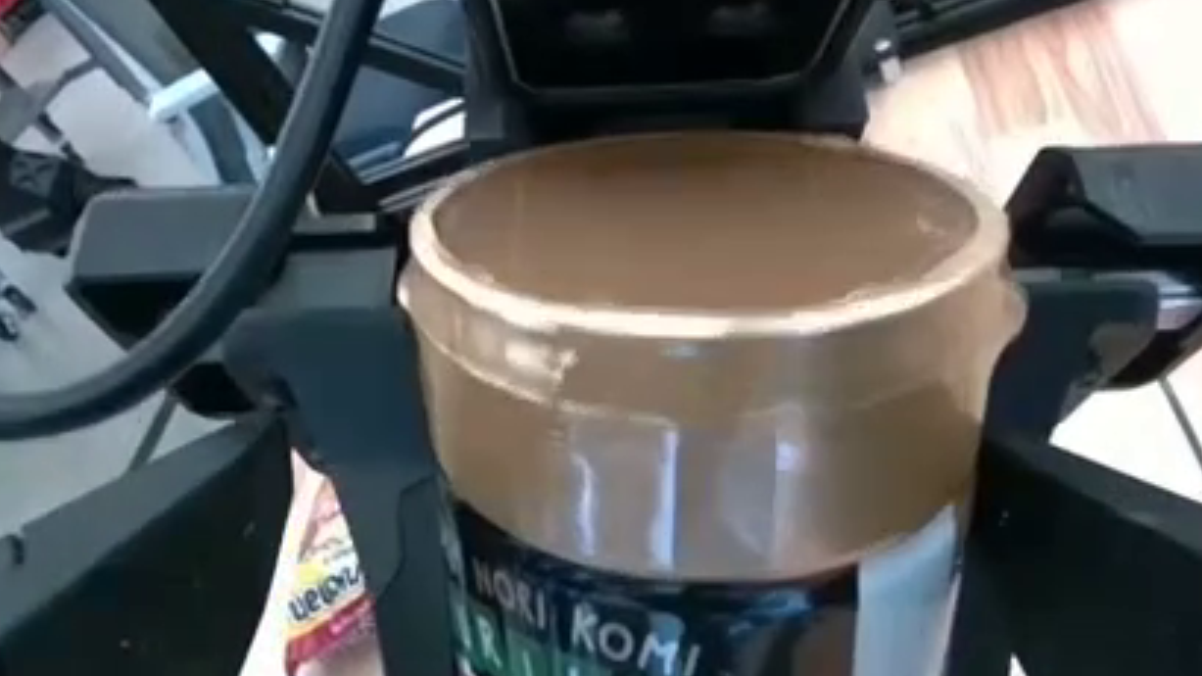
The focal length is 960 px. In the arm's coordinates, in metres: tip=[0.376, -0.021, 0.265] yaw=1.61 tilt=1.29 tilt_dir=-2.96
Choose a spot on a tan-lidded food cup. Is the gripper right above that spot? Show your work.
Tan-lidded food cup: pixel (712, 307)
Going straight down, the gripper lands at: (633, 458)
Error right in the picture: about 0.018 m
Error up in the picture: about -0.016 m, ignoring height (the point only appears above the landing spot because of the viewpoint)
Picture right, in the arm's axes = (cos(yaw), sin(yaw)) = (cos(1.61), sin(1.61)) = (-0.039, 0.999)
Picture up, in the arm's axes = (-sin(yaw), cos(yaw)) = (-0.999, -0.039)
Move = error right * picture right + error up * picture up = 0.018 * (-0.039, 0.999) + (-0.016) * (-0.999, -0.039) = (0.015, 0.019) m
Goal = tip + move = (0.376, -0.021) + (0.015, 0.019) = (0.391, -0.002) m
Length of the move = sqrt(0.015^2 + 0.019^2) = 0.024 m
Lined up (within 0.02 m)? 0.024 >= 0.02, so no
